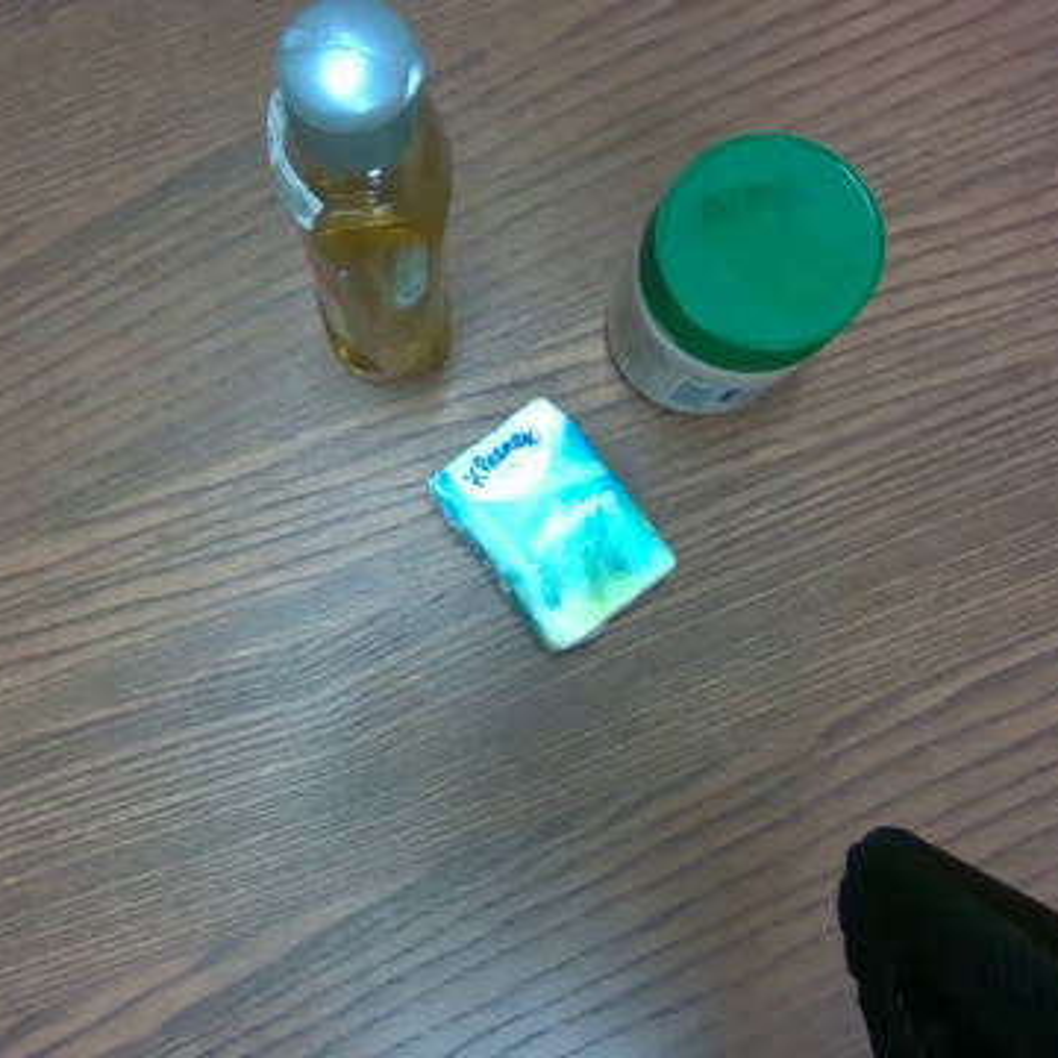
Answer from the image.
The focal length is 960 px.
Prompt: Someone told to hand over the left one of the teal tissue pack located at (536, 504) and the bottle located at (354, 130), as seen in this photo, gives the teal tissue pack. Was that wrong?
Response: Yes.

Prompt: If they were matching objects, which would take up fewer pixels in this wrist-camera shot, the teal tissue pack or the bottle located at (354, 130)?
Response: The teal tissue pack.

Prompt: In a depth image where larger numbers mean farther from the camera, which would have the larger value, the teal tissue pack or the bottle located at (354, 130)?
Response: The teal tissue pack.

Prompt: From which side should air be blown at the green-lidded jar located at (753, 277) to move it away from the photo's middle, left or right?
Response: Left.

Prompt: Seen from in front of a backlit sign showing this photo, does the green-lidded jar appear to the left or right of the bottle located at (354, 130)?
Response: Right.

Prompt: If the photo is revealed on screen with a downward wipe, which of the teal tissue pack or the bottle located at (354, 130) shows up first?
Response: The bottle.

